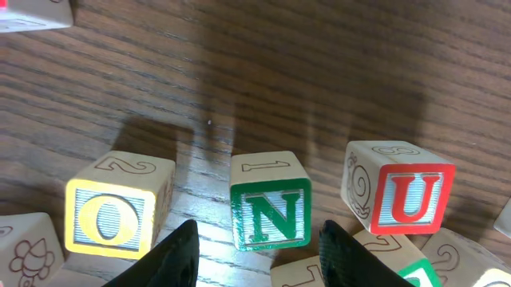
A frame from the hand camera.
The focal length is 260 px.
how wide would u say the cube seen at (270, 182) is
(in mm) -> 29 mm
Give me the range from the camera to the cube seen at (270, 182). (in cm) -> 9.1 cm
